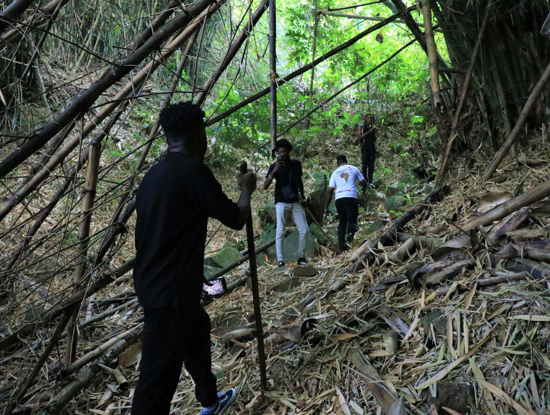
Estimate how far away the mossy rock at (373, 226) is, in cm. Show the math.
Edge pixels: (360, 234), (385, 220)
Actual span: about 42.2 cm
Span in the image = sqrt((385 - 360)^2 + (234 - 220)^2) = 29 px
Focal length: about 360 px
Depth = focal length * actual span / span in the image = 360 * 42.2 / 29 = 523.9 cm
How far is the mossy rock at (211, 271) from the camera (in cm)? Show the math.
Edge pixels: (203, 268), (221, 268)
Actual span: about 26.0 cm
Span in the image = 221 - 203 = 18 px
Depth = focal length * actual span / span in the image = 360 * 26.0 / 18 = 520.0 cm
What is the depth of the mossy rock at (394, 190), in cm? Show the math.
Edge pixels: (386, 191), (404, 186)
Actual span: about 38.8 cm
Span in the image = sqrt((404 - 386)^2 + (191 - 186)^2) = 19 px
Depth = focal length * actual span / span in the image = 360 * 38.8 / 19 = 735.2 cm
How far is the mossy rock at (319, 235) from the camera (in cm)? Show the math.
Edge pixels: (311, 224), (326, 244)
Actual span: about 41.2 cm
Span in the image = sqrt((326 - 311)^2 + (244 - 224)^2) = 25 px
Depth = focal length * actual span / span in the image = 360 * 41.2 / 25 = 593.3 cm
